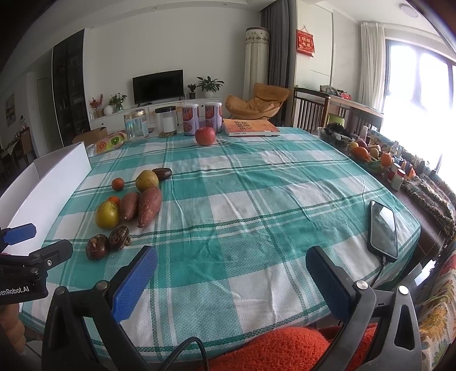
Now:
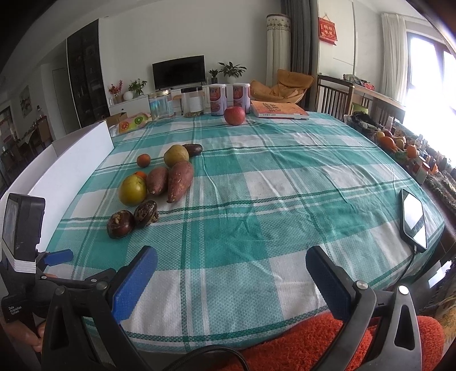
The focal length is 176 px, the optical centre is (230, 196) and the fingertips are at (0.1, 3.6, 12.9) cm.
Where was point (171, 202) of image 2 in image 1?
[142, 227]
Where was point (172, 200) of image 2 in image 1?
[142, 225]
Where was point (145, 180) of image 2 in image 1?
[118, 206]
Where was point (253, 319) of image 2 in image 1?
[214, 332]
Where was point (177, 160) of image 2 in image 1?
[147, 185]
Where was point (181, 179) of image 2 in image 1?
[149, 205]
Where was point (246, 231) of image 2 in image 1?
[208, 253]
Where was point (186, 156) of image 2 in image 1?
[156, 182]
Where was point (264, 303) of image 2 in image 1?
[223, 319]
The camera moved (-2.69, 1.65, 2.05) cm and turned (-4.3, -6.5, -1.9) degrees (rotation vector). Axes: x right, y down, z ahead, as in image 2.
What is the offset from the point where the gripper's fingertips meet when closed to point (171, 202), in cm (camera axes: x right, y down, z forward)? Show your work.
Same point in image 1: (142, 227)
Lens distortion: too large to triangulate
Depth ≈ 24.8 cm
Right of the camera ≈ -8.6 cm
Down from the camera ≈ 0.9 cm
Offset = (right, down, depth) − fingertips = (-8.6, 0.9, 24.8) − (0.1, 3.6, 12.9) = (-8.7, -2.7, 11.9) cm
Would closing now pinch that exact spot? no
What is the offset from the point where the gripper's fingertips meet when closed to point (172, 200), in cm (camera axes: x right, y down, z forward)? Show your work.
Same point in image 1: (142, 225)
Lens distortion: too large to triangulate
Depth ≈ 24.6 cm
Right of the camera ≈ -8.4 cm
Down from the camera ≈ 0.6 cm
Offset = (right, down, depth) − fingertips = (-8.4, 0.6, 24.6) − (0.1, 3.6, 12.9) = (-8.5, -3.0, 11.7) cm
Would closing now pinch that exact spot? no
